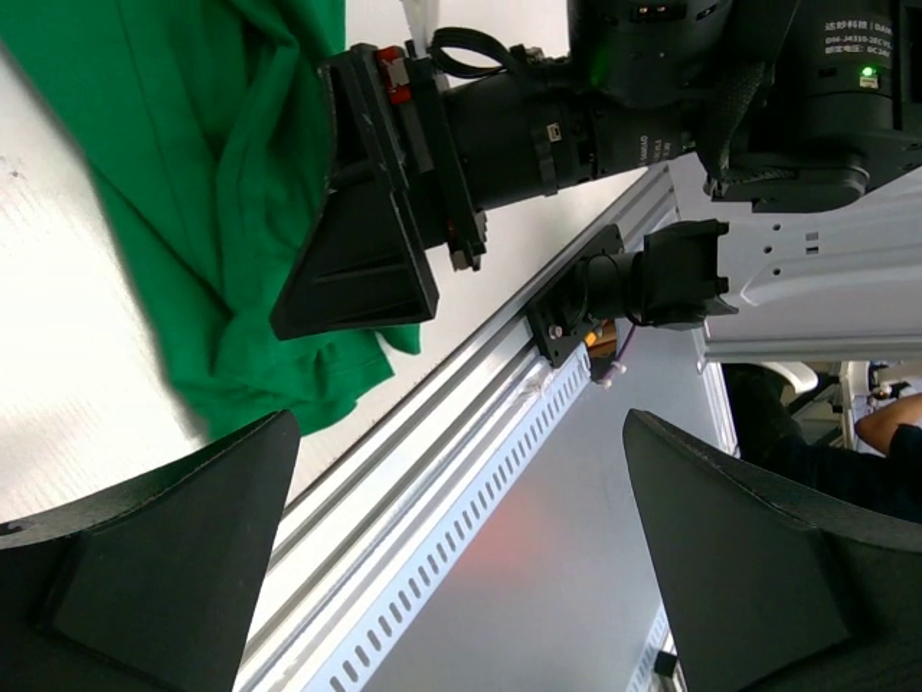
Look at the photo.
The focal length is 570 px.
**The green t-shirt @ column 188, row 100: how far in front of the fingers, along the direction the hand points (m)?**
0.174 m

**Does the end effector need a leftward or rightward shift to align with the green t-shirt?**
left

